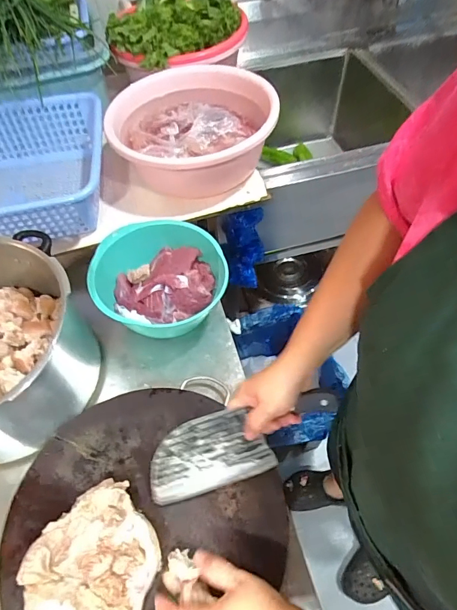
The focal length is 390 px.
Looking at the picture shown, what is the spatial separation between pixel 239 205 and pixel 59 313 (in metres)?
0.382

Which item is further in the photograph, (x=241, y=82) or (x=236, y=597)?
(x=241, y=82)

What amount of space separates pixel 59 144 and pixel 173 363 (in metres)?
0.546

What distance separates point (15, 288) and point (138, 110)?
43.5 centimetres

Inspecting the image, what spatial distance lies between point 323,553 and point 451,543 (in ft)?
3.510

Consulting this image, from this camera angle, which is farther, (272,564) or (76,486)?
(76,486)

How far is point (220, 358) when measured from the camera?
636 millimetres

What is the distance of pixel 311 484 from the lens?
3.620 ft

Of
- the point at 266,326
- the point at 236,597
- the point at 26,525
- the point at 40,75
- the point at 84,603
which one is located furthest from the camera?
the point at 266,326

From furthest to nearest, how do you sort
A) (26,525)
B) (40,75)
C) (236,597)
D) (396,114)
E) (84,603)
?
(396,114), (40,75), (26,525), (84,603), (236,597)

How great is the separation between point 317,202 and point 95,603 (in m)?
0.825

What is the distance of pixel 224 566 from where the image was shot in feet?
1.272

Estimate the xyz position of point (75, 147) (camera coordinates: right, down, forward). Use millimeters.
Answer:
(-330, -340, 847)

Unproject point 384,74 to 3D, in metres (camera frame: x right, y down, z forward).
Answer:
(0.465, -0.689, 1.176)

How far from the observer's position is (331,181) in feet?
2.766

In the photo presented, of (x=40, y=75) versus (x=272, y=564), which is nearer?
(x=272, y=564)

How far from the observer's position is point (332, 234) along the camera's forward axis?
1.041m

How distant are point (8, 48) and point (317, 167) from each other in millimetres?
602

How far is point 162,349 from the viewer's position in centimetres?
65.0

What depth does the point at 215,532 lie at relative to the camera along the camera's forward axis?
456 mm

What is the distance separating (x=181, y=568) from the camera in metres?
0.414

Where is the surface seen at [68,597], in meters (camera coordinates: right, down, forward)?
(-0.173, 0.316, 0.407)

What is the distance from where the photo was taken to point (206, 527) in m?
0.460
